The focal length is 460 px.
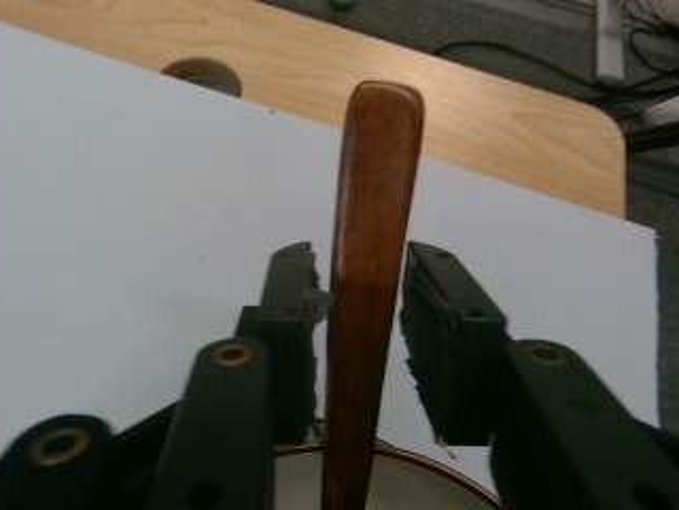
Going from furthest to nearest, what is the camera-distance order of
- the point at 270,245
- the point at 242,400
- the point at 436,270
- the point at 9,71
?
the point at 9,71 > the point at 270,245 > the point at 436,270 > the point at 242,400

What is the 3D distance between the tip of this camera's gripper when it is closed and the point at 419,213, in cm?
11.2

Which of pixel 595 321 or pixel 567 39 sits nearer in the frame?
pixel 595 321

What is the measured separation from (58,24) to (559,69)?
1270 millimetres

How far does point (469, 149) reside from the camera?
26.6 cm

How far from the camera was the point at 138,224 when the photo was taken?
196 mm

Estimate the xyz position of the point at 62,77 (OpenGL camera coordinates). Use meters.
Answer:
(-0.139, 0.089, -0.224)

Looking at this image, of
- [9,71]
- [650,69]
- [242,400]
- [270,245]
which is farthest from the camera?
[650,69]

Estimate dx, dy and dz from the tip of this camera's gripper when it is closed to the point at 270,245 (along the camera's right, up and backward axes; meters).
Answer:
(-0.034, 0.011, -0.088)

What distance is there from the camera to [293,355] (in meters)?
0.075

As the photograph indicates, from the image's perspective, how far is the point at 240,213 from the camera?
0.205 metres

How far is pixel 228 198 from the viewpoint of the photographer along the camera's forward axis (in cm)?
20.8

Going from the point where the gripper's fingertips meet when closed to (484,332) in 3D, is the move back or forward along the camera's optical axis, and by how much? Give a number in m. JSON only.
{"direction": "back", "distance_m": 0.038}

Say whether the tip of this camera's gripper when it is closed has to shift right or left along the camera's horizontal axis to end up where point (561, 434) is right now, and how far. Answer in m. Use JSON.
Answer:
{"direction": "right", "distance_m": 0.022}

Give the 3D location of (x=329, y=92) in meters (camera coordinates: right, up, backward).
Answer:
(-0.006, 0.095, -0.271)

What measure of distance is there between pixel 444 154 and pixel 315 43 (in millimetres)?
108

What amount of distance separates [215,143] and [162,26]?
0.372 ft

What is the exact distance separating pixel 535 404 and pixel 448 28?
1.360 meters

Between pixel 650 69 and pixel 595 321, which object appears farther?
pixel 650 69

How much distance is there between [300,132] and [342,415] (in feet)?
0.576

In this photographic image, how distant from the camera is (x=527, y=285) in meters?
0.208

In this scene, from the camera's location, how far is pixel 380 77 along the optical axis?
281mm

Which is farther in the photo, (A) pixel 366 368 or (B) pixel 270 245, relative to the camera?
(B) pixel 270 245

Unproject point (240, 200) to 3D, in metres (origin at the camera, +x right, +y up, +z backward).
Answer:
(-0.045, 0.025, -0.208)

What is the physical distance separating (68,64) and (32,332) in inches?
5.54

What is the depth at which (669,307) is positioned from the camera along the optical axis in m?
0.951

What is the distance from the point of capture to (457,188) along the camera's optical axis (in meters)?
0.225
